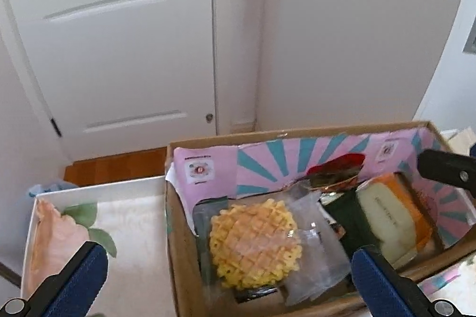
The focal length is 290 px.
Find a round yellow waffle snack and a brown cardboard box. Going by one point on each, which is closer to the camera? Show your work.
Round yellow waffle snack: pixel (255, 248), depth ≈ 25.1 cm
Brown cardboard box: pixel (305, 316), depth ≈ 16.7 cm
Comparison: 16.7 < 25.1
Answer: brown cardboard box
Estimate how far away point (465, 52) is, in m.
0.306
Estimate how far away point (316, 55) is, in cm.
68.7
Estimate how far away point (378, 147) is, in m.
0.309
